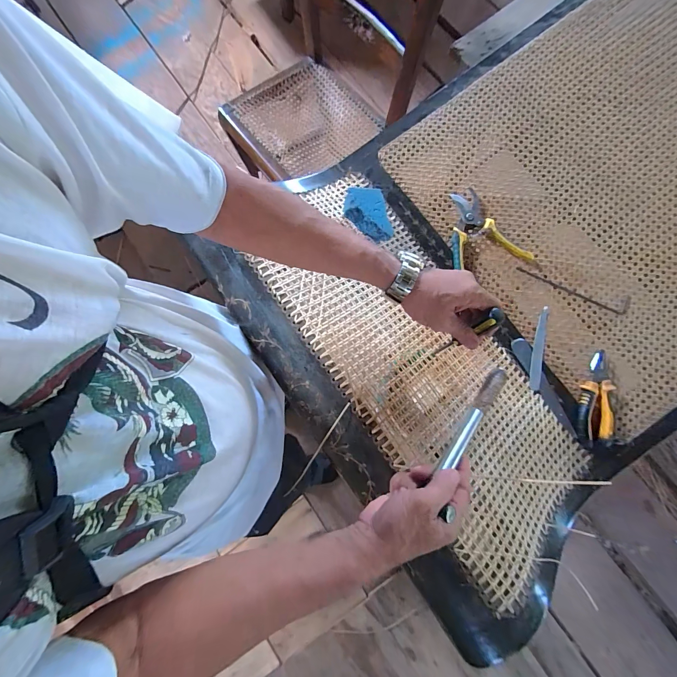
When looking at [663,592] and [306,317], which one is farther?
[663,592]

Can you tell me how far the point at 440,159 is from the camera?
611 mm

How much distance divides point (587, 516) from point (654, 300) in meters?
1.027

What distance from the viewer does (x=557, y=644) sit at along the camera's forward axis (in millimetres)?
1085

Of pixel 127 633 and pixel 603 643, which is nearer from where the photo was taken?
pixel 127 633

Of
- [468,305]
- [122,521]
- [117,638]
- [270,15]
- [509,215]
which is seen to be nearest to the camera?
[122,521]

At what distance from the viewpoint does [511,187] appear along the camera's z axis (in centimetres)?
59.3

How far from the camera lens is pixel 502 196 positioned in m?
0.592

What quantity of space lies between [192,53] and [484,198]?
1.865 m

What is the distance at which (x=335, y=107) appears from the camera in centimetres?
102.9

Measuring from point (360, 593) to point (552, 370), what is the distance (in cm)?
110.7

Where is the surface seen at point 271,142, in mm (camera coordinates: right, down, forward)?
(-216, -627, 998)

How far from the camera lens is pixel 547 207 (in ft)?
1.908

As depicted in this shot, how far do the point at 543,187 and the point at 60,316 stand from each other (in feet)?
2.404

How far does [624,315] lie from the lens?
548mm

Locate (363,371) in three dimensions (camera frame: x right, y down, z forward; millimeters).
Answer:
(37, 48, 457)

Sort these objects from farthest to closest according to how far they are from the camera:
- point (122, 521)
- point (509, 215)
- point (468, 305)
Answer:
point (509, 215)
point (468, 305)
point (122, 521)

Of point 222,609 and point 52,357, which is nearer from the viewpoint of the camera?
point 52,357

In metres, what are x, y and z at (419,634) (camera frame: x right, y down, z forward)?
(0.290, 1.061, 1.114)

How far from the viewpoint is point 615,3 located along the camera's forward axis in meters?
0.614

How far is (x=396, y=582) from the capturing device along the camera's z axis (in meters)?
1.141

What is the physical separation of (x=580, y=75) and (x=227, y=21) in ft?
5.960

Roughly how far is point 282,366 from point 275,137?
873mm
